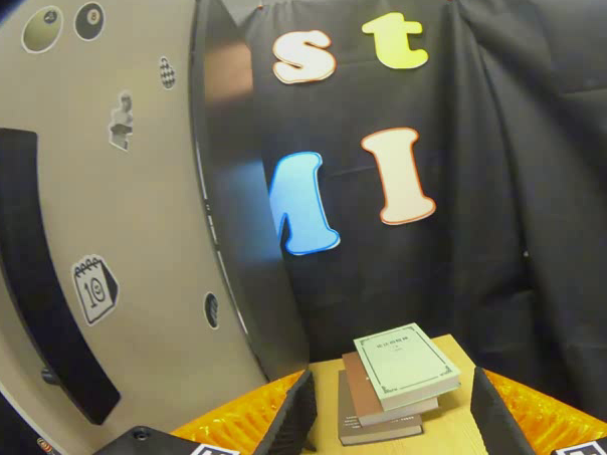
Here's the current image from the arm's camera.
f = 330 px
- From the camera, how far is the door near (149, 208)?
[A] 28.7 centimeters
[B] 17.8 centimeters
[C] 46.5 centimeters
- [A] 28.7 centimeters
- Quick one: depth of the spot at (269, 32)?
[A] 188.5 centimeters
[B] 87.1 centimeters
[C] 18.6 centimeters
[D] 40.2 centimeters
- [B] 87.1 centimeters
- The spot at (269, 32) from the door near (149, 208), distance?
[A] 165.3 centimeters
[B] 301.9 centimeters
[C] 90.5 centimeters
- [C] 90.5 centimeters
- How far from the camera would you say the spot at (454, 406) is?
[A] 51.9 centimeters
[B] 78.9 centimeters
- [A] 51.9 centimeters
